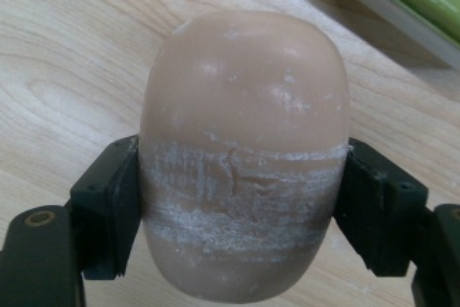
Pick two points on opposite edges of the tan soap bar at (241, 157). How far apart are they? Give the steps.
Real span ≈ 5.5 cm
Edge pixels: (139, 157), (346, 157)
Span in the image = 346 - 139 = 207 px
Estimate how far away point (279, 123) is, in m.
0.071
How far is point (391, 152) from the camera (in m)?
0.139
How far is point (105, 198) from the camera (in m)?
0.065
